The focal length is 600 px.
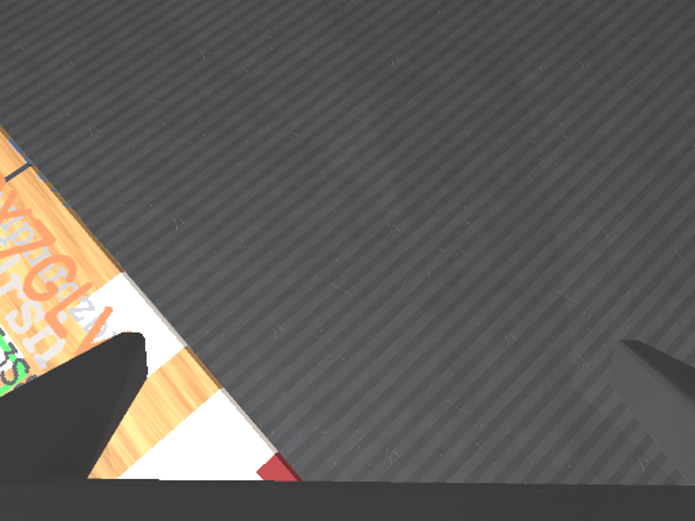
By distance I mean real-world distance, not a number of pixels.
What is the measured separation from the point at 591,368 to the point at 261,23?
913 millimetres

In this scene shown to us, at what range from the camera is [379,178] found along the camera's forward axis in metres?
1.095

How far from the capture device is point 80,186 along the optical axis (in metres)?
1.088

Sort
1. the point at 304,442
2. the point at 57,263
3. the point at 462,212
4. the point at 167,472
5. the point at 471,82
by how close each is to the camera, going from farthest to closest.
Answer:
the point at 471,82 → the point at 462,212 → the point at 304,442 → the point at 57,263 → the point at 167,472

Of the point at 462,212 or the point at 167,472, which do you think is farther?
the point at 462,212

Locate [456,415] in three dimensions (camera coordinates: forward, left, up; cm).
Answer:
(93.0, -16.9, -24.0)

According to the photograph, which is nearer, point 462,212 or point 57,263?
point 57,263

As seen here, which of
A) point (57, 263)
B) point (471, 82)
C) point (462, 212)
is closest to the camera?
point (57, 263)

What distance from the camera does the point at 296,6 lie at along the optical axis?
125.7 cm

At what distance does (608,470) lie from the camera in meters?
0.900

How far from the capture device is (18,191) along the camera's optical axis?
12.84 inches

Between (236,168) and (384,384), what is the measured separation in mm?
474

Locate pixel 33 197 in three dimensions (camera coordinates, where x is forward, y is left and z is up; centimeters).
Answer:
(32.5, 17.0, 3.4)

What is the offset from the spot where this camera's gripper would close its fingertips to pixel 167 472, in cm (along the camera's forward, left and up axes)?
(13.3, 8.8, -7.3)

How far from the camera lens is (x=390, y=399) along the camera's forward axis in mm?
940

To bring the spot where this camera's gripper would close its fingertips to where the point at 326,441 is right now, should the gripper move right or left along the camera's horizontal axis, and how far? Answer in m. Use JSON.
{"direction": "left", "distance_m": 0.040}

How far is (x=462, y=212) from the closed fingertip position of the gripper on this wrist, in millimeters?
958

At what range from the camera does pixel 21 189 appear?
327mm

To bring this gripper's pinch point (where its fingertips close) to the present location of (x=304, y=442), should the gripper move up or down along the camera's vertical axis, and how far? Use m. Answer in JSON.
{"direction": "down", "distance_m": 0.255}

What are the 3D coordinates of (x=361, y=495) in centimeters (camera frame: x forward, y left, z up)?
(7.4, -0.2, -2.9)

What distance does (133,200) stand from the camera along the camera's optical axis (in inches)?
42.43

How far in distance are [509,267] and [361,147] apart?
34.9 centimetres

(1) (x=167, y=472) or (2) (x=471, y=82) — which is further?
(2) (x=471, y=82)

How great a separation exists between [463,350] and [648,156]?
521 mm

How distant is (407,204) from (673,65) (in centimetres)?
62.5

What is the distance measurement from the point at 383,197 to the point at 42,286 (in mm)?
816

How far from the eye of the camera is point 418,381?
0.951m
